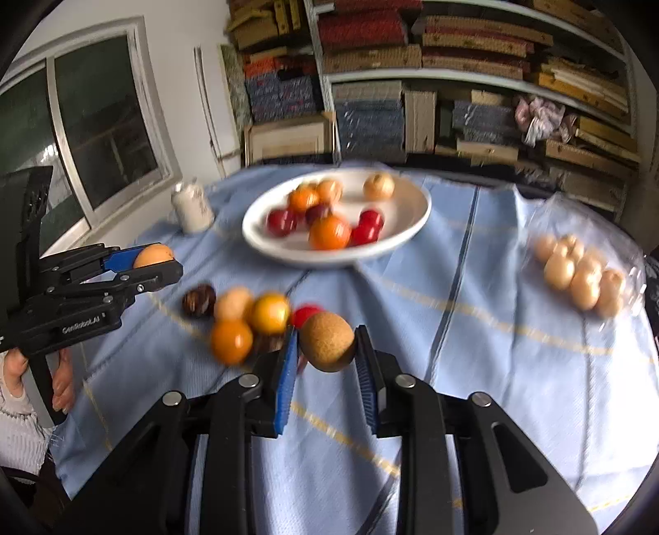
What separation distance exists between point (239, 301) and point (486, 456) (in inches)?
8.58

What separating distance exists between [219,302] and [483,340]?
23.9 centimetres

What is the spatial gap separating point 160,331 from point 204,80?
1.647 meters

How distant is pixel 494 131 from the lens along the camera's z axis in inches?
36.99

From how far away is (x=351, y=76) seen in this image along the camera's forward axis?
107.9 centimetres

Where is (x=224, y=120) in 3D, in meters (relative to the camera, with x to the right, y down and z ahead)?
(-0.675, -1.001, 1.387)

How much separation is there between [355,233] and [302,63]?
1839mm

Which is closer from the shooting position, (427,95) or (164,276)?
(164,276)

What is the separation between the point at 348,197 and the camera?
406 mm

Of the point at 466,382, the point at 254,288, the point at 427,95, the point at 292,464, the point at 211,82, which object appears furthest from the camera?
the point at 211,82

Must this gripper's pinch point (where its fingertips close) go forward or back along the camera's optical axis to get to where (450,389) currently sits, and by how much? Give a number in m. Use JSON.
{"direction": "forward", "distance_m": 0.025}

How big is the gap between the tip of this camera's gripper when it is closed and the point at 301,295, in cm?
12.9

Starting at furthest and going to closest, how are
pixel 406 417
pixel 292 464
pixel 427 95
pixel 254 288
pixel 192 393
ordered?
pixel 427 95, pixel 254 288, pixel 192 393, pixel 292 464, pixel 406 417

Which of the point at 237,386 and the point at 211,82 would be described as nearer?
the point at 237,386

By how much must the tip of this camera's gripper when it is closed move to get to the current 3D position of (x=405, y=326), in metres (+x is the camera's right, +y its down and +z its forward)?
(0.064, 0.009, 0.066)

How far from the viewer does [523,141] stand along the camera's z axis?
82.6cm

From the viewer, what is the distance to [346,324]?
11.7cm

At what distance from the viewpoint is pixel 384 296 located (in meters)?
0.221

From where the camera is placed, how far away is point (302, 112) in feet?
4.573

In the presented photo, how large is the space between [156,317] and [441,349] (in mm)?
314

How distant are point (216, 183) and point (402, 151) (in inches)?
42.50

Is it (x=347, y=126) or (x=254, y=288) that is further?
(x=347, y=126)

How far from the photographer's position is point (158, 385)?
0.607 feet

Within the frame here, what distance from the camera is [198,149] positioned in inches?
51.64

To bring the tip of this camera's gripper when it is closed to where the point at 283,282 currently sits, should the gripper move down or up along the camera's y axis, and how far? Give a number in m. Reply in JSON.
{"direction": "up", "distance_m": 0.023}

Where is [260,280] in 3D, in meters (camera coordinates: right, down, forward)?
(-0.075, 0.011, 0.285)

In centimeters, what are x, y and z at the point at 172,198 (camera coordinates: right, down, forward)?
(-26.8, -12.6, 37.4)
